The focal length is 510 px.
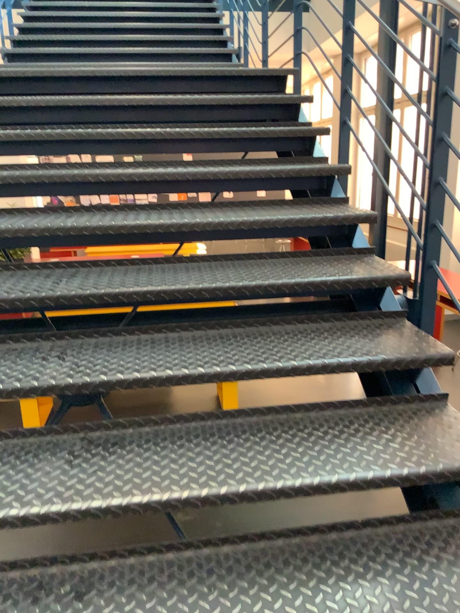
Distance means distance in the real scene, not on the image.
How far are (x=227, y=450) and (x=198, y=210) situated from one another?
1066mm

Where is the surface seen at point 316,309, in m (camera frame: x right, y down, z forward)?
(0.32, 0.03, 1.85)

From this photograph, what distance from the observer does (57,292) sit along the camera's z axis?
1.65m

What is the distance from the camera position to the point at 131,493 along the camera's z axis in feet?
3.79

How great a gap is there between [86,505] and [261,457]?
0.43 meters

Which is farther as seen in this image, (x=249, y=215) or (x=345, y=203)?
(x=345, y=203)

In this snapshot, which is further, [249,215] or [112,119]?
[112,119]

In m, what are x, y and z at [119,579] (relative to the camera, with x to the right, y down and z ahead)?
(-0.24, 0.62, 1.13)

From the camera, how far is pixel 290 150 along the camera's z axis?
8.41 feet

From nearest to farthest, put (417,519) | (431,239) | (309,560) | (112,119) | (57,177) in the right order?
(309,560), (417,519), (431,239), (57,177), (112,119)

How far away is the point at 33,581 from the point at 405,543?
0.86 m

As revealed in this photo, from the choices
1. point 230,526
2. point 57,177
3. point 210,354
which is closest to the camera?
point 210,354

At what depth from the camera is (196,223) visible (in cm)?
204

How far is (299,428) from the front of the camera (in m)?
1.40

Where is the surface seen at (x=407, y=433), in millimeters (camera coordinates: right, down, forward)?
(481, 361, 1377)

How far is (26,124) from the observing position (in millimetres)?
2467

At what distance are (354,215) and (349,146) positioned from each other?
472mm

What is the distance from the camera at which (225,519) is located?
192 centimetres

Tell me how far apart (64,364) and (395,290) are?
1159mm

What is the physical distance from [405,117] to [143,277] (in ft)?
3.56

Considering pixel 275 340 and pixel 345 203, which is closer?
pixel 275 340

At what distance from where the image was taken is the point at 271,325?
1.71m

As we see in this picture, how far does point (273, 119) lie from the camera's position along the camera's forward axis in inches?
108
